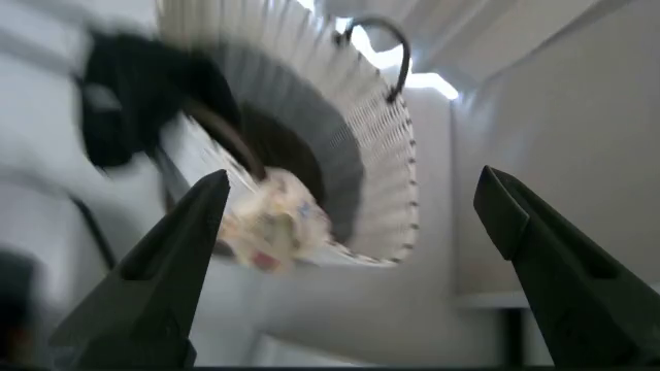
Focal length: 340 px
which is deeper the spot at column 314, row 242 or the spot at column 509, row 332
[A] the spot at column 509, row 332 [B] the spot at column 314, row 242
A
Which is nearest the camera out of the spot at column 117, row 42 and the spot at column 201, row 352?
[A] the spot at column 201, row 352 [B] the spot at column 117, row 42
B
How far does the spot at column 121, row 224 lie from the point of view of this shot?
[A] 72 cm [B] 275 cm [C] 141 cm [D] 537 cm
A
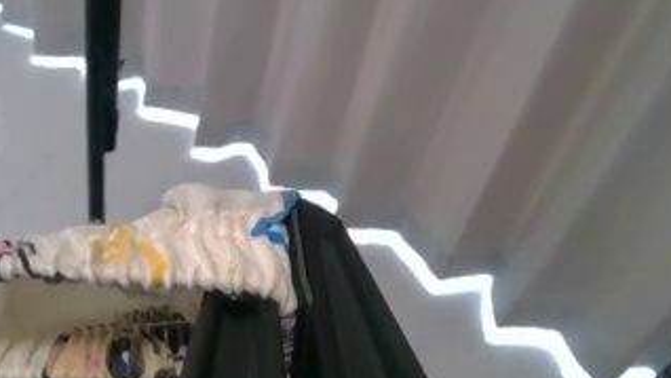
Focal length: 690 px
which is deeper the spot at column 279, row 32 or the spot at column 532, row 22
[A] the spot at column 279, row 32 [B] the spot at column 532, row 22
A
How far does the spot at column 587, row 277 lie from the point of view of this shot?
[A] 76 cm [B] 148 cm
B
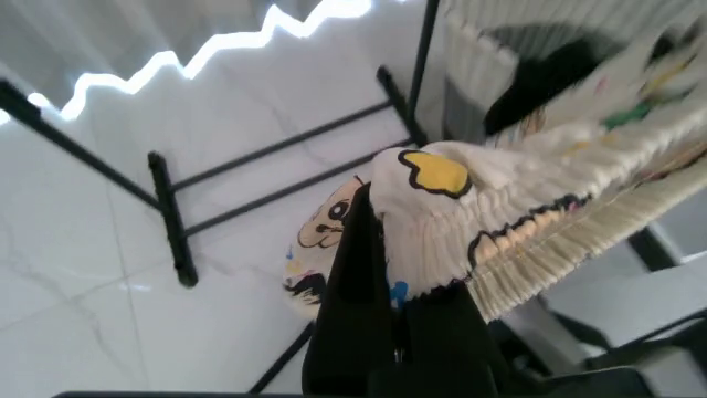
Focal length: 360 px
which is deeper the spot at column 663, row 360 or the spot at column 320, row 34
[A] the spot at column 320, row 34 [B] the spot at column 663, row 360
A
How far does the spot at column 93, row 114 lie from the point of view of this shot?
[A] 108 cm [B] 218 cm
A
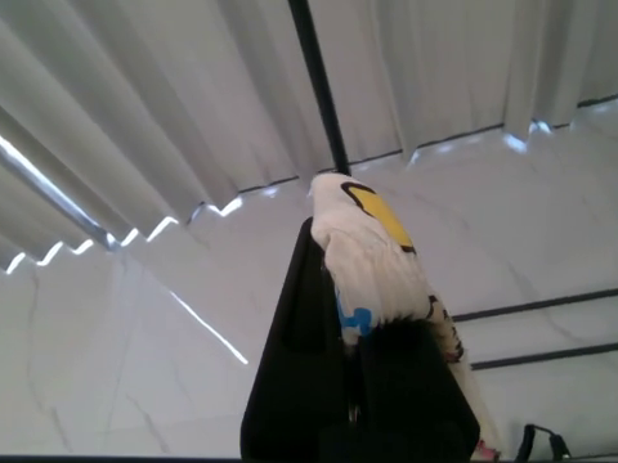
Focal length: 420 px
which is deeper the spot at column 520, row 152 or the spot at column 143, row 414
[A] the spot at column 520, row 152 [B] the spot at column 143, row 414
A
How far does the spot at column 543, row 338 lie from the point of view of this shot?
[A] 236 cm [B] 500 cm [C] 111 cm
C
